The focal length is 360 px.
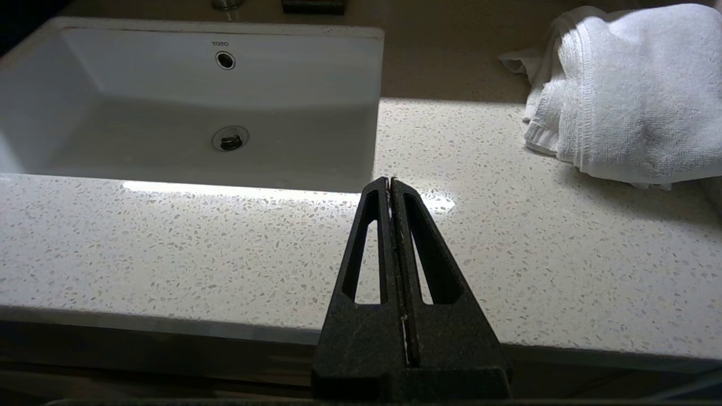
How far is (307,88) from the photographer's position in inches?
22.16

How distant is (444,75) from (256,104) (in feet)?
1.05

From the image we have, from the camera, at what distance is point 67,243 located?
0.27 metres

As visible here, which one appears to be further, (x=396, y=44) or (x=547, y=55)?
(x=396, y=44)

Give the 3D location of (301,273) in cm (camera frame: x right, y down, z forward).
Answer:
(-4.2, 4.8, 24.9)

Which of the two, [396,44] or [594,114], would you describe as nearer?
[594,114]

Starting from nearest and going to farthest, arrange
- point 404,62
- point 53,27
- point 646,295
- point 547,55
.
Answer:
point 646,295 < point 547,55 < point 404,62 < point 53,27

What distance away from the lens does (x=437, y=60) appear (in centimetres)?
42.9

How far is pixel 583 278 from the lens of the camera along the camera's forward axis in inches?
9.77

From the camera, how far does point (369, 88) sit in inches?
21.77

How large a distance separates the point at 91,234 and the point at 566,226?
1.204 ft

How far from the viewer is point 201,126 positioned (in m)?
0.58

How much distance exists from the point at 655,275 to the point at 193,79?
622 millimetres

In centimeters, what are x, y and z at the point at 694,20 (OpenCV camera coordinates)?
(26.1, -14.5, 28.3)

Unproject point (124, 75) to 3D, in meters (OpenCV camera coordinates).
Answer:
(-0.382, -0.207, 0.575)

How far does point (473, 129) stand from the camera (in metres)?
0.35

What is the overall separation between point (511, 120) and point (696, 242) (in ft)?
0.57

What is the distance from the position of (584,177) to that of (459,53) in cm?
21.9

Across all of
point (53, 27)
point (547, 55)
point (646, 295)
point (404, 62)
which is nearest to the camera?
point (646, 295)

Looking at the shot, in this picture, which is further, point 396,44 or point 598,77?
point 396,44

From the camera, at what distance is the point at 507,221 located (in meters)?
0.28

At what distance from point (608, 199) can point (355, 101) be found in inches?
15.13

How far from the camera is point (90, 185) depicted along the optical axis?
310 millimetres
